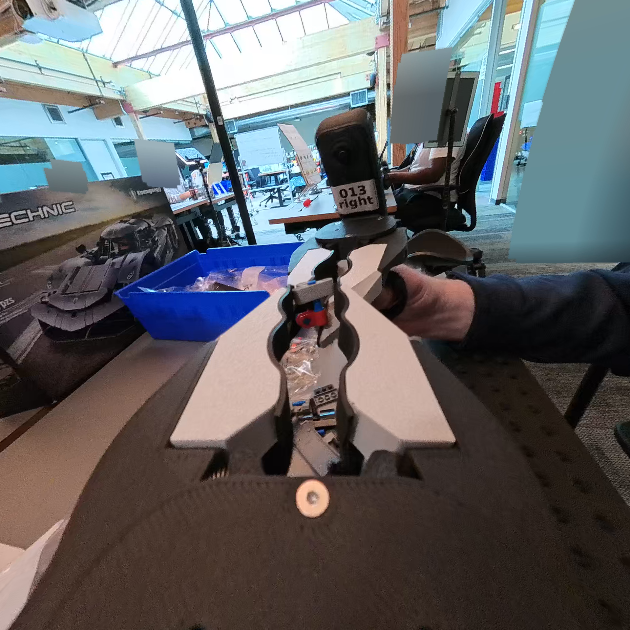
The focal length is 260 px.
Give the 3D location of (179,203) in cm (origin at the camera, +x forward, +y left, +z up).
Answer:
(289.8, 148.1, 122.2)

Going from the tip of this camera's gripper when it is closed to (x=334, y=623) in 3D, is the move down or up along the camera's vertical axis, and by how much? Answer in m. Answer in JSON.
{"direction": "down", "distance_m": 0.058}

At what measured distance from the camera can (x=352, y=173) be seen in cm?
22.2

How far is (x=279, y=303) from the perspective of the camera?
0.115 metres

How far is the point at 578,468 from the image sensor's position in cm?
19.4

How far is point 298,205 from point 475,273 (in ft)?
5.599

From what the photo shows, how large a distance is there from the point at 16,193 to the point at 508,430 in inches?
23.98

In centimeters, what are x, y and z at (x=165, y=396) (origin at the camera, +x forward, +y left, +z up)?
(7.3, 4.2, -2.3)

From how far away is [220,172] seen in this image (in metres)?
3.208

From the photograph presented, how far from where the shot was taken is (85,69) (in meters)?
4.696

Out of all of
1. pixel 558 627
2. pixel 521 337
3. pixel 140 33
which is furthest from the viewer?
pixel 140 33

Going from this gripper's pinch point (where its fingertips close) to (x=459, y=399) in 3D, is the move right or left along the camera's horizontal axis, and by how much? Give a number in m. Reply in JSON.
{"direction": "right", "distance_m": 0.039}

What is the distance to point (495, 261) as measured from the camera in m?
2.178

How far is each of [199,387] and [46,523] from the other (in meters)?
0.309

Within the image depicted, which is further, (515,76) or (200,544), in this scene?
(515,76)

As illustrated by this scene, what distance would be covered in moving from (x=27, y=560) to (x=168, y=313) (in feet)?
1.010

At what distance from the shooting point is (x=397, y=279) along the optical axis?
0.781ft

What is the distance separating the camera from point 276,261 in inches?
21.70

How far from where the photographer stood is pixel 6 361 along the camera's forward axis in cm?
33.1

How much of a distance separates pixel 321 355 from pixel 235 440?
315 millimetres

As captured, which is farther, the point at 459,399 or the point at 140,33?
the point at 140,33

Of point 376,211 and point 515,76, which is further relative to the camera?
point 515,76

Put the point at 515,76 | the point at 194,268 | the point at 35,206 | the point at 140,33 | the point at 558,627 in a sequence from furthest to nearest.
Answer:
the point at 140,33, the point at 515,76, the point at 194,268, the point at 35,206, the point at 558,627

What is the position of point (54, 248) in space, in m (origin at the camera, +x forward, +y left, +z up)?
(0.375, 0.369, 0.094)

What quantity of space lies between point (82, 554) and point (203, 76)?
63.86 inches

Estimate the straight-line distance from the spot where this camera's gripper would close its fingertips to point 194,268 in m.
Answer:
0.518

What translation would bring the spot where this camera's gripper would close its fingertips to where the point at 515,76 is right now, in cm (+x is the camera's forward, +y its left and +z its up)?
(283.3, -226.2, 267.6)
